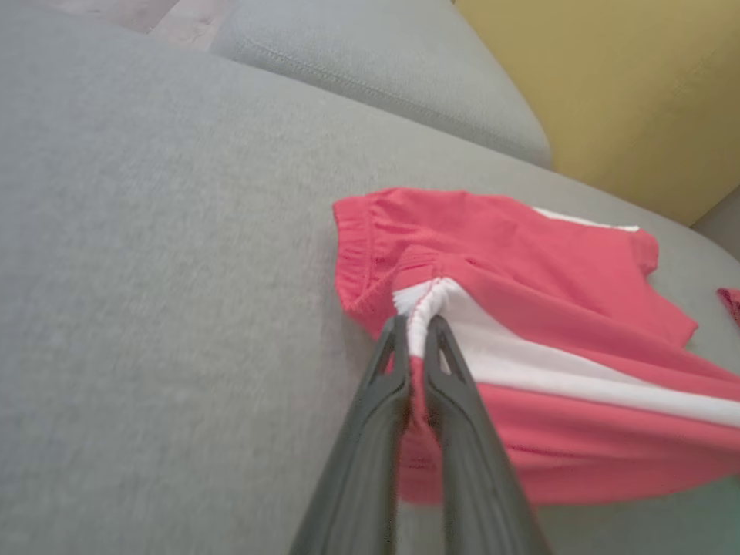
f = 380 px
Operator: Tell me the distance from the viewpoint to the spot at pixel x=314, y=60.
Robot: 51.0 cm.
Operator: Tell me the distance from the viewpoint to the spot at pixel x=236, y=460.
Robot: 14.2 cm.
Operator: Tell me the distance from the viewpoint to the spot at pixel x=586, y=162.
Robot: 62.9 cm.
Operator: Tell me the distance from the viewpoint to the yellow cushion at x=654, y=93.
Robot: 52.7 cm.
